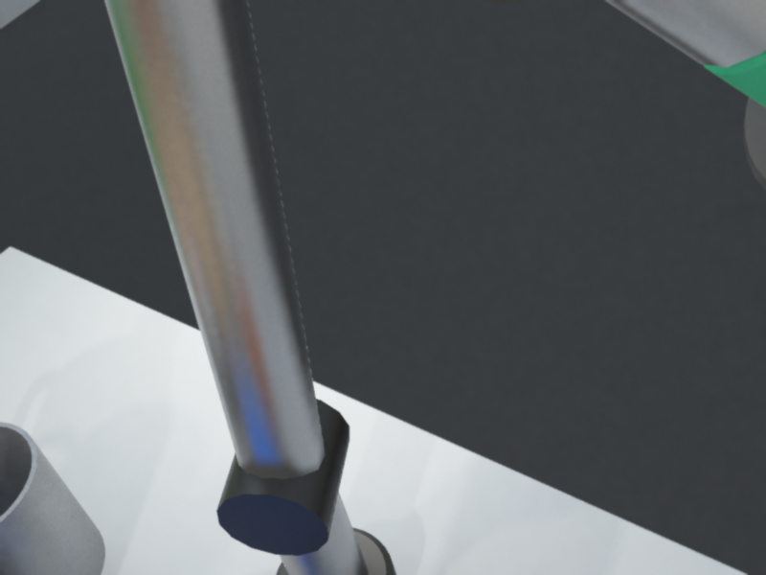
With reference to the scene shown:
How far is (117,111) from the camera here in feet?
8.207

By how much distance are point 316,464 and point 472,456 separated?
19.8cm

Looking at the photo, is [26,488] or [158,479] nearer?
[26,488]

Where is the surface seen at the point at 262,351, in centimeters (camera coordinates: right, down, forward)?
(-4.6, 2.4, 34.9)

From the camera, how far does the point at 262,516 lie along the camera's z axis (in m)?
0.414

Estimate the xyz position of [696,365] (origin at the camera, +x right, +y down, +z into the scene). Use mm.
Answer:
(521, 130, 1519)

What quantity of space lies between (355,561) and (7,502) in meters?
0.257

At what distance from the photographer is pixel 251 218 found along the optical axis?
0.306 m

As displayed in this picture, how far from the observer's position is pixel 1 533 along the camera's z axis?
19.57 inches

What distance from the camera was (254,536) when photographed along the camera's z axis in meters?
0.429

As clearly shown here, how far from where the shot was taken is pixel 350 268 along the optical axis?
1.854 metres

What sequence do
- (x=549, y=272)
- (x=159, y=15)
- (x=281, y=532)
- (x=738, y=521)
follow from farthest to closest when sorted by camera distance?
(x=549, y=272)
(x=738, y=521)
(x=281, y=532)
(x=159, y=15)

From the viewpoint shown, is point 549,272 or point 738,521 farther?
point 549,272

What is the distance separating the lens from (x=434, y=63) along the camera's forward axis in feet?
7.801

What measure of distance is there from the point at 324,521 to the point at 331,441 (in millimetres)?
39

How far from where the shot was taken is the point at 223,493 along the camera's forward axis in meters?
0.421

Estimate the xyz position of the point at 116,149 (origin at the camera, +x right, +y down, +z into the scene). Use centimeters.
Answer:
(-68.9, -35.7, 236.0)

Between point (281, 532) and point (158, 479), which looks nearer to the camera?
point (281, 532)

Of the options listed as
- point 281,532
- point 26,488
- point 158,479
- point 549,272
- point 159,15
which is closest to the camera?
point 159,15

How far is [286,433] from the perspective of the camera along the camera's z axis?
38.7 centimetres

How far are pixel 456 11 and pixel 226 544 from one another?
7.277 feet

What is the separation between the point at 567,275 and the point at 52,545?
132.4cm

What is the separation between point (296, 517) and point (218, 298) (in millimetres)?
130
